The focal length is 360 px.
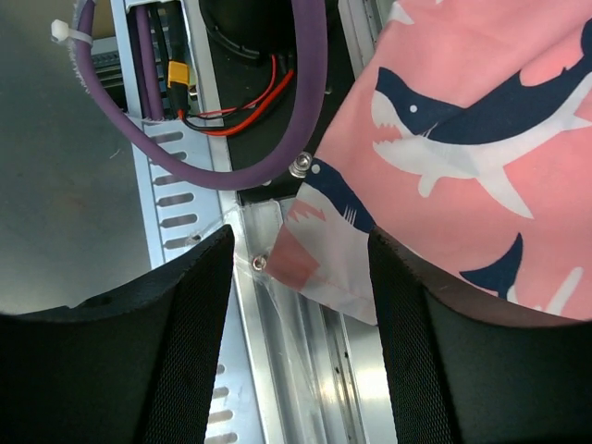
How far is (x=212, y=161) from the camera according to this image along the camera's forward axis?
0.707 ft

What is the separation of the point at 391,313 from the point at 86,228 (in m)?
0.191

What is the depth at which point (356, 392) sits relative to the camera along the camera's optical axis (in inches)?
7.70

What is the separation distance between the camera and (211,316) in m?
0.122

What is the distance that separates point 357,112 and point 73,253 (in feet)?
0.616

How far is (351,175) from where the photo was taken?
191mm

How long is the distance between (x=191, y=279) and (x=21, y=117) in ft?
0.709

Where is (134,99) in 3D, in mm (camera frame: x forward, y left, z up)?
(224, 99, 75)

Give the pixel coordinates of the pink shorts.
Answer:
(314, 269)

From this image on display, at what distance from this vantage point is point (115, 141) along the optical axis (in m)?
0.232

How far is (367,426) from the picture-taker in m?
0.192

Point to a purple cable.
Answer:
[277,157]

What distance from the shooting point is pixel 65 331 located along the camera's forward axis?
0.069 meters

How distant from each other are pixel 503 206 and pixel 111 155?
0.776 ft

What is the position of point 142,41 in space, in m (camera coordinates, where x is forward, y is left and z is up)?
(0.228, 0.096, 0.114)

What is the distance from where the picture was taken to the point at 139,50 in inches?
9.04
